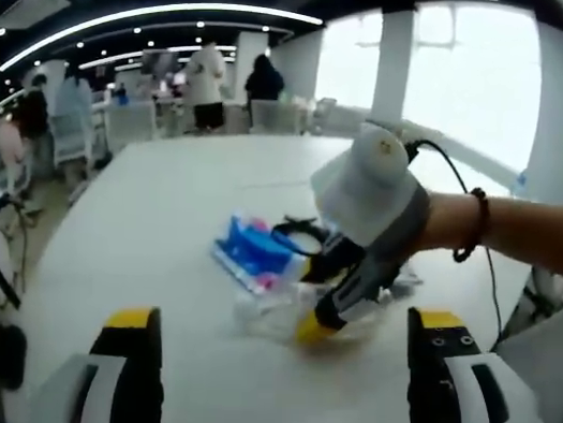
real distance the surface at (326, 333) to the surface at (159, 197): 45.3 cm
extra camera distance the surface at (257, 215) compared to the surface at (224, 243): 11.4 cm
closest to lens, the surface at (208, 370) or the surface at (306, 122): the surface at (208, 370)
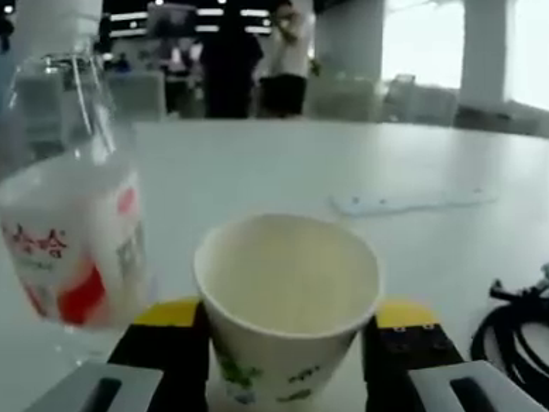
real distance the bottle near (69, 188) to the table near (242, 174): 35.4 cm
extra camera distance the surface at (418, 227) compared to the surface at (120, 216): 20.4 cm
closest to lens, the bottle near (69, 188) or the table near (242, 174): the bottle
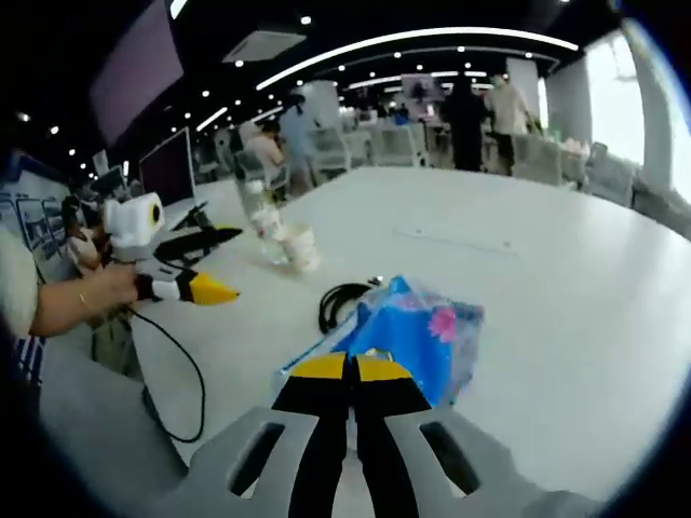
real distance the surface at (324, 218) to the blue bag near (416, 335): 51.9 cm
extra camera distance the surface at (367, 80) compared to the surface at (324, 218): 374.0 cm
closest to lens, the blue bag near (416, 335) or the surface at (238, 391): the blue bag near (416, 335)
